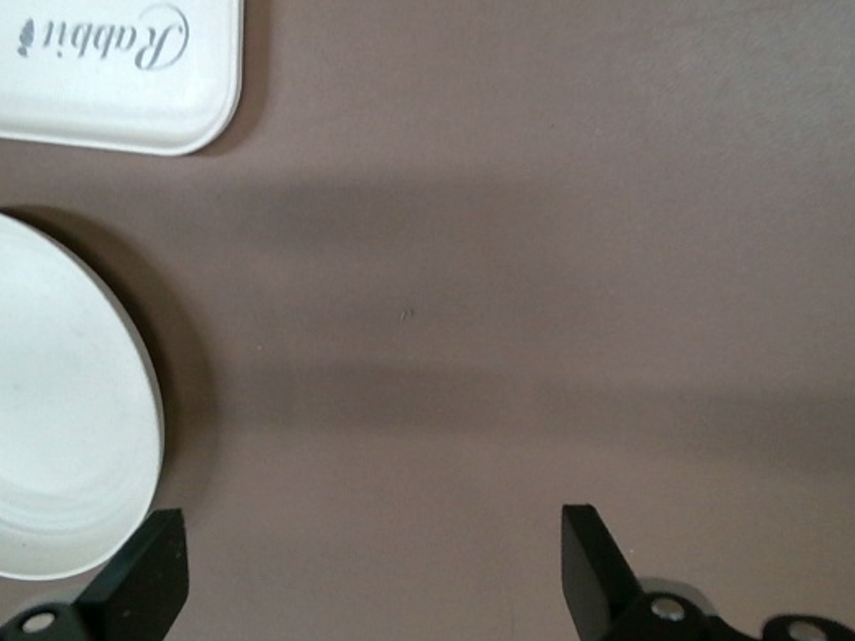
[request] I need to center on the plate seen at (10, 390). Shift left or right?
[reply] To reach the plate seen at (10, 390), the hand has to go left.
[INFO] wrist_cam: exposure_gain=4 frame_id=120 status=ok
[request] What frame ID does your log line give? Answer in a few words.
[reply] Frame ID 120
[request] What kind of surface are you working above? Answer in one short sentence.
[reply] It is a plain, flat, brownish surface.
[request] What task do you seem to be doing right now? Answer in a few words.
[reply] Unclear; nothing is being gripped
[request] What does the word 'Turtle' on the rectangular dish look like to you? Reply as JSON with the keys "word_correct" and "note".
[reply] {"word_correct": false, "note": "The word on the rectangular dish is 'Rabbit', in grey decorative lettering that appears upside down."}
